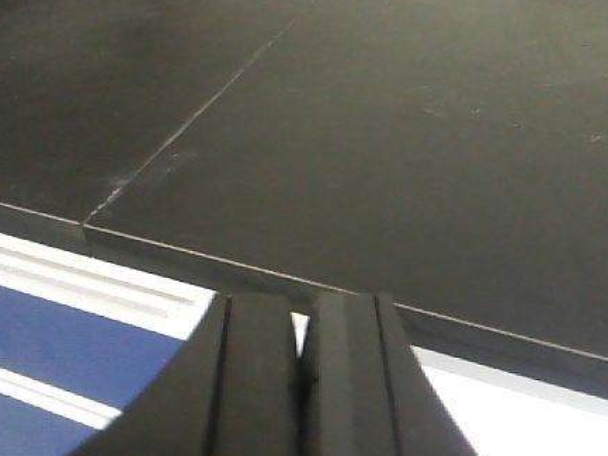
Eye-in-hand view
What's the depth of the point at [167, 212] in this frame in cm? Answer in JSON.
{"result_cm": 38.0}
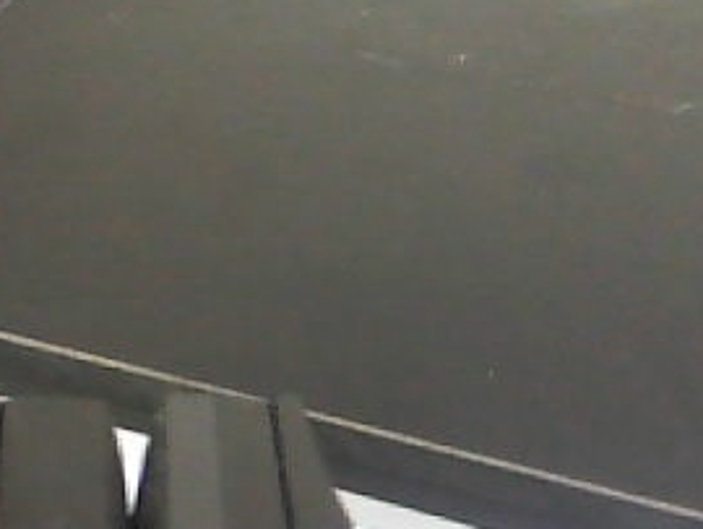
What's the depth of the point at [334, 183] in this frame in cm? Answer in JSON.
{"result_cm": 39.1}
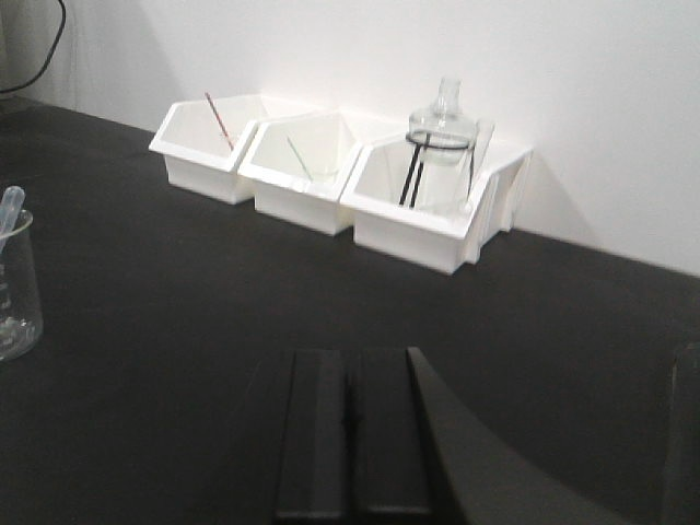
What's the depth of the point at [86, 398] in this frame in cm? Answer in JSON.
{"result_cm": 37.4}
